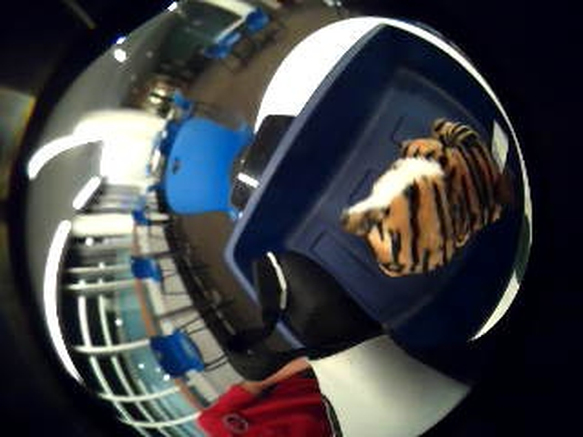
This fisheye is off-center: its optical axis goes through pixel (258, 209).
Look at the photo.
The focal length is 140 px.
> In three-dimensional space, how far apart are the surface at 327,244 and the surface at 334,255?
1.8 centimetres.
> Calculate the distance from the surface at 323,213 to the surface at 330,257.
6.0 centimetres.
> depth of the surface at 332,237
16.9 centimetres.
